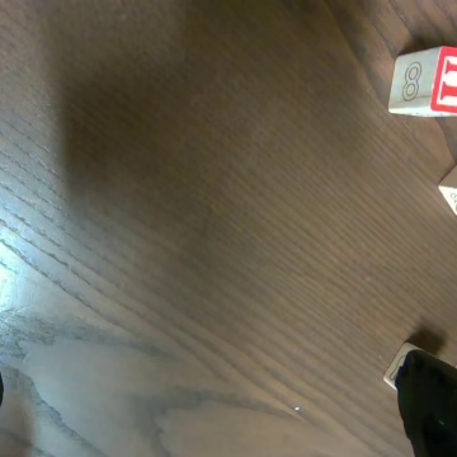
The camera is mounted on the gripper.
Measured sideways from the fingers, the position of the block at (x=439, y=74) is 120 mm right.
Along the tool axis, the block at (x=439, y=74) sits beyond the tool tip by 142 mm.
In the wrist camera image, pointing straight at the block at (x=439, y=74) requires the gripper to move up.
